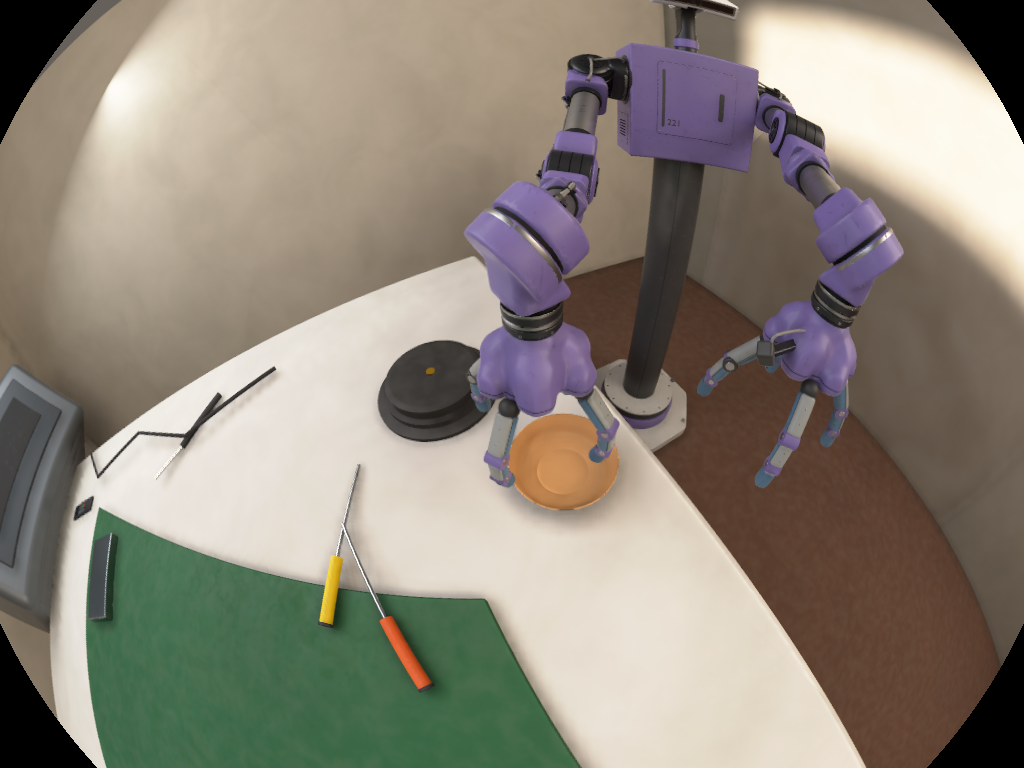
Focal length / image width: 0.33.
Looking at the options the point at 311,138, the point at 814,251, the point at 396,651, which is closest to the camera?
the point at 396,651

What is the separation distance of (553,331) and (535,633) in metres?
0.422

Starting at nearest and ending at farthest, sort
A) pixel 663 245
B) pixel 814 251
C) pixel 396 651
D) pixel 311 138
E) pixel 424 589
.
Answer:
pixel 396 651, pixel 424 589, pixel 663 245, pixel 311 138, pixel 814 251

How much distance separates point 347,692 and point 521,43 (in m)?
2.356

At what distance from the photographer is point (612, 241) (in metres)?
2.271

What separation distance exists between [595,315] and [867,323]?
1.657 metres

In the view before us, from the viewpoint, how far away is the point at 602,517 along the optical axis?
0.518 m

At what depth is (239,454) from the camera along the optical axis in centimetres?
66.4

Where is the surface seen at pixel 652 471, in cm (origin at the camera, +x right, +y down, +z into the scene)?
(25.2, 15.7, 56.1)

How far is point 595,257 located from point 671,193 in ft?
5.271

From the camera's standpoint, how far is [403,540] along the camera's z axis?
519 millimetres

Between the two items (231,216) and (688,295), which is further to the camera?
(688,295)

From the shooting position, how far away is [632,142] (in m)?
0.646

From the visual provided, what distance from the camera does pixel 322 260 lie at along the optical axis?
1511 millimetres

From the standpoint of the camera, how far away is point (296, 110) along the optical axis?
3.118ft

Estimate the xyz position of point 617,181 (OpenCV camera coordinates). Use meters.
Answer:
(0.708, -1.359, 1.933)

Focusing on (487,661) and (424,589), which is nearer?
(487,661)

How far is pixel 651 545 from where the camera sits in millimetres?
473

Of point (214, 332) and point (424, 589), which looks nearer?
point (424, 589)

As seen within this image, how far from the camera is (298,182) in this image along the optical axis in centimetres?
119.0

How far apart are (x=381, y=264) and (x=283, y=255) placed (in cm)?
54.9

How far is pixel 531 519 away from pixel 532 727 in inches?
13.31

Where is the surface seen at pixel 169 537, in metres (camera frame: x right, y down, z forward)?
(-0.886, 0.397, 0.493)
